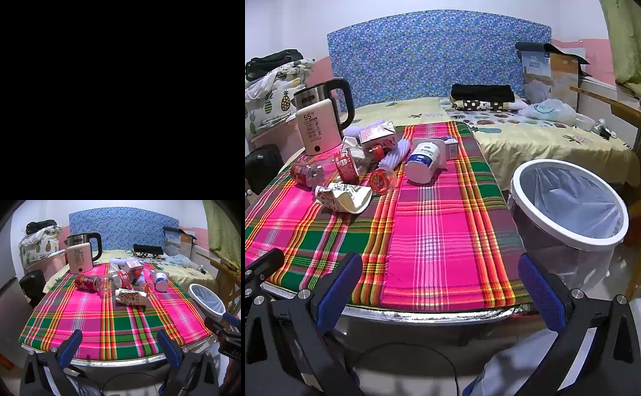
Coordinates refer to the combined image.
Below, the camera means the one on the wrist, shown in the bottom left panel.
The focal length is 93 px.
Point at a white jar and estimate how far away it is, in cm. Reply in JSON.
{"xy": [161, 279], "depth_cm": 27.4}
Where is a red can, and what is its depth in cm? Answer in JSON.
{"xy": [85, 283], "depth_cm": 27.6}
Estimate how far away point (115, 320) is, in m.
0.205
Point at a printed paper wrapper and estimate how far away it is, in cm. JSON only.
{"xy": [131, 298], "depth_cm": 22.5}
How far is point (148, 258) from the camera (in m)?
1.021
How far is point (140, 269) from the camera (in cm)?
32.5
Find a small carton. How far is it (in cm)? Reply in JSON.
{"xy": [134, 264], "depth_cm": 29.9}
